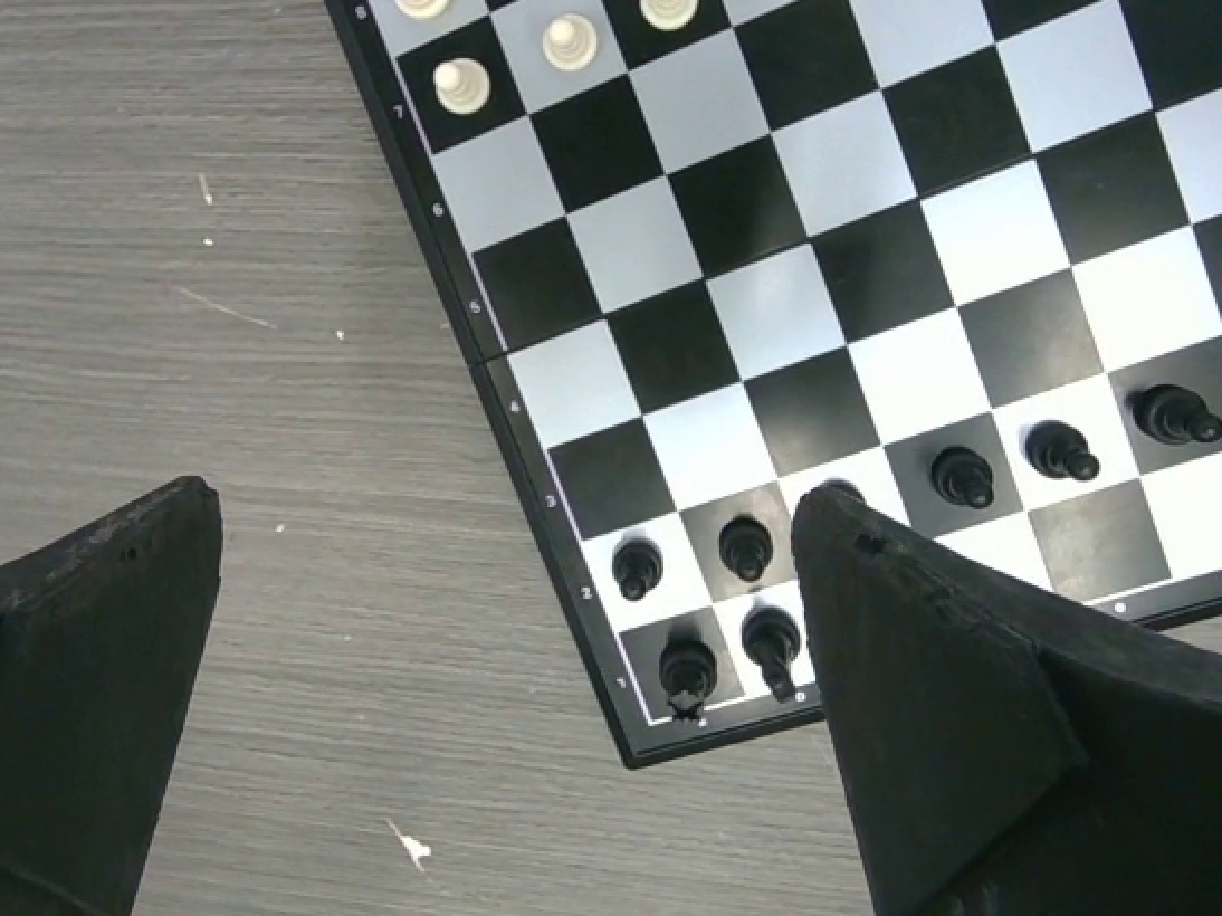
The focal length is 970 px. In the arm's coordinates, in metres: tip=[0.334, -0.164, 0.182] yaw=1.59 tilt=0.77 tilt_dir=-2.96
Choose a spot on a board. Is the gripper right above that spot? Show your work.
Board: pixel (1024, 166)
Going straight down, the gripper lands at: (586, 389)
Error right in the picture ≈ 0.120 m
Error up in the picture ≈ 0.065 m
Picture right, in the arm's axes = (cos(yaw), sin(yaw)) = (cos(1.59), sin(1.59)) = (-0.019, 1.000)
Picture up, in the arm's axes = (-sin(yaw), cos(yaw)) = (-1.000, -0.019)
Move = error right × picture right + error up × picture up = 0.120 × (-0.019, 1.000) + 0.065 × (-1.000, -0.019) = (-0.067, 0.119) m
New position = tip + move = (0.334, -0.164) + (-0.067, 0.119) = (0.267, -0.045) m
Length of the move = √((-0.067)² + 0.119²) = 0.137 m
Lined up (within 0.02 m)? 0.137 ≥ 0.02, so no
